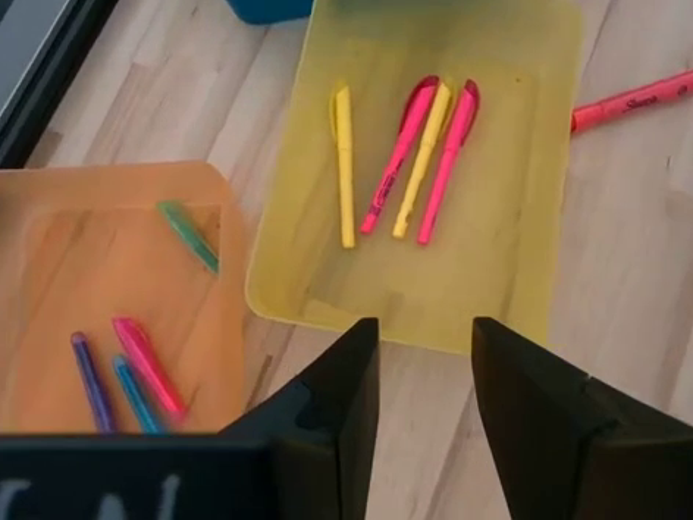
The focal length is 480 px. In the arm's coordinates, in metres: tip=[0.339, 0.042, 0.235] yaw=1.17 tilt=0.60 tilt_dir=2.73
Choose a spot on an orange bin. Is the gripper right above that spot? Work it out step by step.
Orange bin: pixel (0, 271)
Where the gripper would land: (399, 371)
Error right in the image ≈ -0.293 m
Error up in the image ≈ 0.071 m
Image right, in the arm's axes = (cos(yaw), sin(yaw)) = (cos(1.17), sin(1.17)) = (0.390, 0.921)
Image up, in the arm's axes = (-sin(yaw), cos(yaw)) = (-0.921, 0.390)
Move = error right · image right + error up · image up = -0.293 · (0.390, 0.921) + 0.071 · (-0.921, 0.390) = (-0.180, -0.242) m
Goal = tip + move = (0.339, 0.042) + (-0.180, -0.242) = (0.159, -0.200) m
Length of the move = √((-0.180)² + (-0.242)²) = 0.302 m
Lined up (within 0.02 m)? 0.302 ≥ 0.02, so no
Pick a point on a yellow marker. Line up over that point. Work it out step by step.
Yellow marker: pixel (345, 168)
Where the gripper would land: (399, 371)
Error right in the image ≈ -0.040 m
Error up in the image ≈ 0.151 m
Image right, in the arm's axes = (cos(yaw), sin(yaw)) = (cos(1.17), sin(1.17)) = (0.390, 0.921)
Image up, in the arm's axes = (-sin(yaw), cos(yaw)) = (-0.921, 0.390)
Move = error right · image right + error up · image up = -0.040 · (0.390, 0.921) + 0.151 · (-0.921, 0.390) = (-0.155, 0.022) m
Goal = tip + move = (0.339, 0.042) + (-0.155, 0.022) = (0.184, 0.064) m
Length of the move = √((-0.155)² + 0.022²) = 0.157 m
Lined up to begin with (within 0.02 m)? 0.157 ≥ 0.02, so no
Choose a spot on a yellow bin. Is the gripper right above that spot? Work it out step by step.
Yellow bin: pixel (529, 80)
Where the gripper would land: (399, 371)
Error right in the image ≈ 0.109 m
Error up in the image ≈ 0.231 m
Image right, in the arm's axes = (cos(yaw), sin(yaw)) = (cos(1.17), sin(1.17)) = (0.390, 0.921)
Image up, in the arm's axes = (-sin(yaw), cos(yaw)) = (-0.921, 0.390)
Move = error right · image right + error up · image up = 0.109 · (0.390, 0.921) + 0.231 · (-0.921, 0.390) = (-0.170, 0.190) m
Goal = tip + move = (0.339, 0.042) + (-0.170, 0.190) = (0.169, 0.232) m
Length of the move = √((-0.170)² + 0.190²) = 0.255 m
Lined up (within 0.02 m)? 0.255 ≥ 0.02, so no
